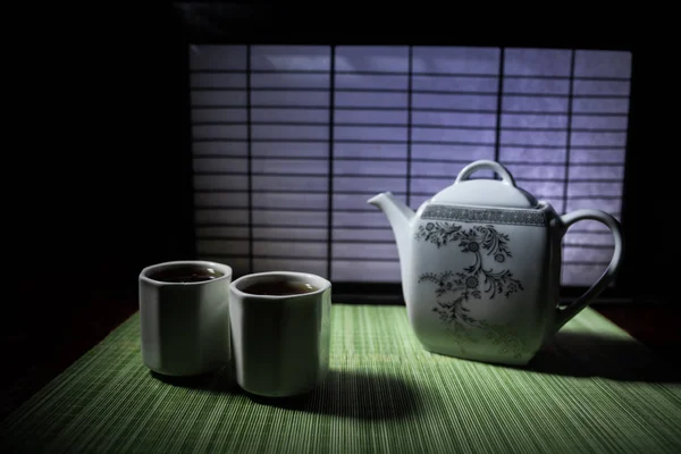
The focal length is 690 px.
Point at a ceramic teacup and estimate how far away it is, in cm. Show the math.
Pixel: (280, 331)
Endpoints: (279, 396), (282, 271)
Apparent size = √((282 − 279)² + (396 − 271)²) = 125 px
Real size ≈ 8.3 cm
Depth = focal length × real size / apparent size = 690 × 8.3 / 125 = 45.8 cm
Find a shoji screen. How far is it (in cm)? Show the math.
Pixel: (397, 144)
Endpoints: (193, 161), (625, 127)
Apparent size = √((625 − 193)² + (161 − 127)²) = 433 px
Real size ≈ 54.3 cm
Depth = focal length × real size / apparent size = 690 × 54.3 / 433 = 86.5 cm
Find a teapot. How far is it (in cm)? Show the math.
Pixel: (486, 267)
Endpoints: (368, 201), (583, 308)
Apparent size = √((583 − 368)² + (308 − 201)²) = 240 px
Real size ≈ 18.0 cm
Depth = focal length × real size / apparent size = 690 × 18.0 / 240 = 51.8 cm
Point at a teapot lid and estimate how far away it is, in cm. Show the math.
Pixel: (485, 188)
Endpoints: (434, 195), (536, 199)
Apparent size = √((536 − 434)² + (199 − 195)²) = 102 px
Real size ≈ 7.8 cm
Depth = focal length × real size / apparent size = 690 × 7.8 / 102 = 52.8 cm
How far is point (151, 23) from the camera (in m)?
0.761
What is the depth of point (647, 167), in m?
0.764
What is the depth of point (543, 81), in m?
0.849
